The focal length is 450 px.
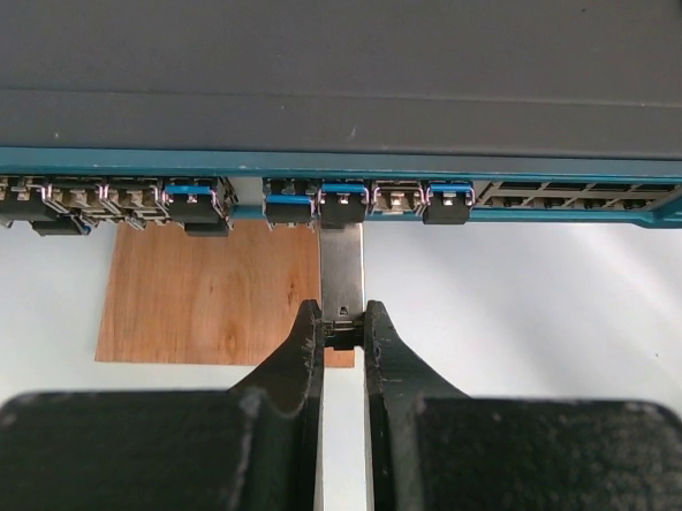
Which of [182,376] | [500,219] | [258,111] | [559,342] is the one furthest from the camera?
[559,342]

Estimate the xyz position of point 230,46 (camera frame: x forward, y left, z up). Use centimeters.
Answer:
(11.9, 2.9, 5.5)

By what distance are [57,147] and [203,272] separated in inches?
11.70

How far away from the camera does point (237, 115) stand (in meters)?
0.11

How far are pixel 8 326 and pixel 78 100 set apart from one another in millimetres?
364

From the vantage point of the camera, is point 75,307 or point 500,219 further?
point 75,307

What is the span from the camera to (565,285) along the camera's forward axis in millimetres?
430

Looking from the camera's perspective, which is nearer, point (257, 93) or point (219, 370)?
point (257, 93)

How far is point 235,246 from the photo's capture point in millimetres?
408

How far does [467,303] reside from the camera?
1.377 feet

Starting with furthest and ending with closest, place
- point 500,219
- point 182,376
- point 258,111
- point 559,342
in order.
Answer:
1. point 559,342
2. point 182,376
3. point 500,219
4. point 258,111

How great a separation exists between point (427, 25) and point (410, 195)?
0.05 m

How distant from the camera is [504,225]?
0.44 metres

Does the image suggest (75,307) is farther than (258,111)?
Yes

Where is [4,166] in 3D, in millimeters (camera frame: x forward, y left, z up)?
(110, 81, 22)

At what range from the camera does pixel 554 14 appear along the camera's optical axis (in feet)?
0.41

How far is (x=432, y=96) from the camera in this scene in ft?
0.39

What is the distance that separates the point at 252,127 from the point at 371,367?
66 millimetres

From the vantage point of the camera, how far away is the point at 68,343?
38.6 cm

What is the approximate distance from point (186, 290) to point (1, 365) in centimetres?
16.1

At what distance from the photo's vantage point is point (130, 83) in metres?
0.12

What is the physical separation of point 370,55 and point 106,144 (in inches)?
2.78

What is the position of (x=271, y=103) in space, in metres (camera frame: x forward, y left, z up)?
(0.115, 0.018, 0.039)
